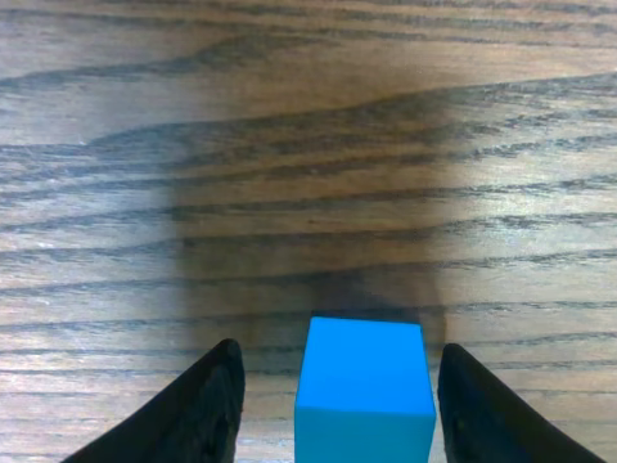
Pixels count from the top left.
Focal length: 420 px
[request] depth of the spot at pixel x=181, y=89
[reply] Roughly 0.081 meters
[request] What is the direct line distance between the spot at pixel x=550, y=126 and the table at pixel x=314, y=193?
[reply] Roughly 0.047 meters
[request] How far is the spot at pixel x=415, y=300 from the spot at pixel x=401, y=296?
[reply] Roughly 0.003 meters
